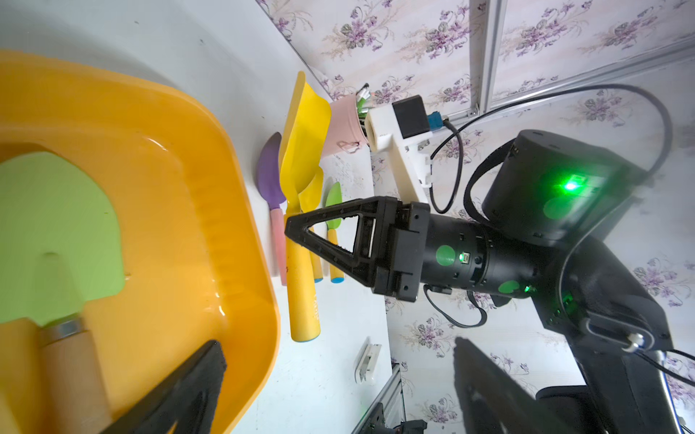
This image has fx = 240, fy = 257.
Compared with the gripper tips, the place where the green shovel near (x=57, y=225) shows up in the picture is higher.
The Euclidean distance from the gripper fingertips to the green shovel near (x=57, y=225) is 203 mm.
